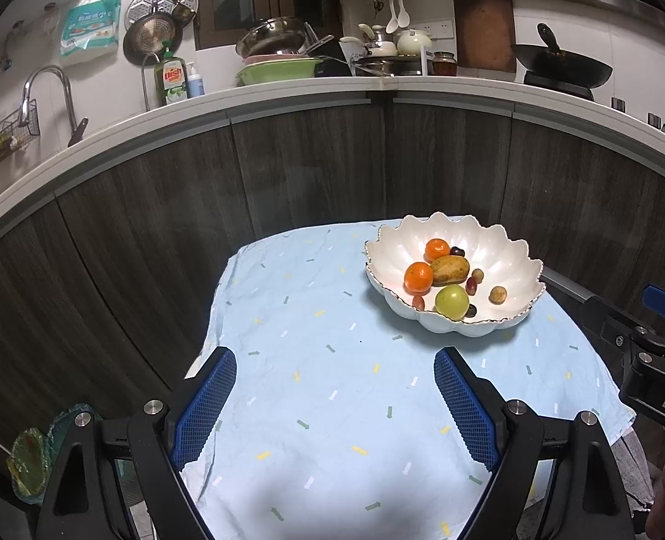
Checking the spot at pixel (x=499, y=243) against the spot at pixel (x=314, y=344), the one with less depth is the spot at pixel (x=314, y=344).
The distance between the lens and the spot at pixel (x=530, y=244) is 527mm.
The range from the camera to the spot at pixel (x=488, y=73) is 783mm.
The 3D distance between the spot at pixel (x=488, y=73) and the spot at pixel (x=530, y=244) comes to 783mm.
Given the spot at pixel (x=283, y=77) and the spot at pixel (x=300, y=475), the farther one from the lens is the spot at pixel (x=283, y=77).
